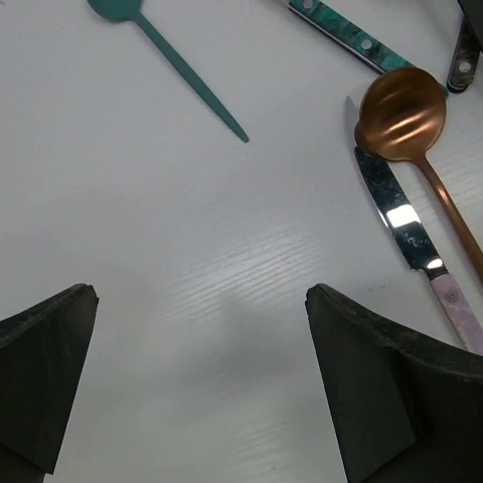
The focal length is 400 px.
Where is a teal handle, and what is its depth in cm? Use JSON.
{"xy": [176, 60], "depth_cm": 27.4}
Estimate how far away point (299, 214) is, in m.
0.244
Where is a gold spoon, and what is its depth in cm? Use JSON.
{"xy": [403, 116], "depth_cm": 21.7}
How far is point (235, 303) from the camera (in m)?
0.248
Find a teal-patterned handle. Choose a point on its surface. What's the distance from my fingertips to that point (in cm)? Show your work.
Where the fingertips would meet: at (198, 290), depth ≈ 14.9 cm
Teal-patterned handle: at (328, 20), depth ≈ 24.2 cm
Forward = object depth − fingertip depth = 24.2 − 14.9 = 9.3 cm
Right of the fingertips ≈ 7.7 cm
Down from the fingertips ≈ -15.7 cm
Total distance = √(forward² + right² + down²) = √(9.3² + 7.7² + (-15.7)²) = 19.8 cm
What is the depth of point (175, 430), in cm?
24.9
